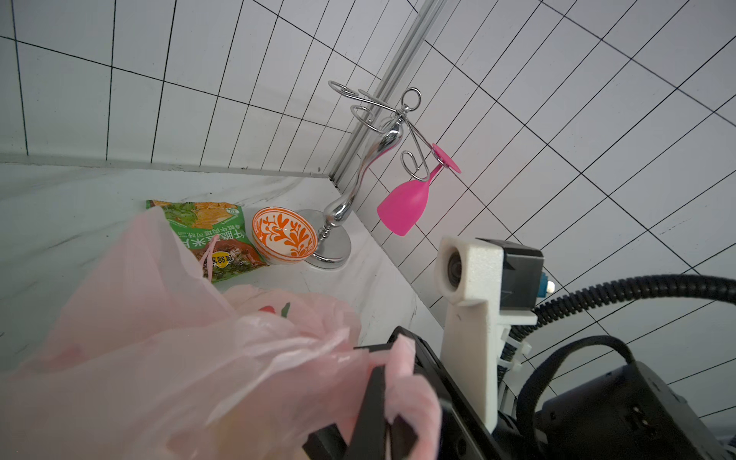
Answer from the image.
From the camera's viewpoint, the closer of the spot at pixel (x=127, y=58) and the spot at pixel (x=312, y=21) is the spot at pixel (x=127, y=58).
From the camera's viewpoint, the closer of the spot at pixel (x=112, y=69) and the spot at pixel (x=565, y=255) is the spot at pixel (x=112, y=69).
Along the camera's viewing axis, the spot at pixel (x=542, y=187) is 543 millimetres out.
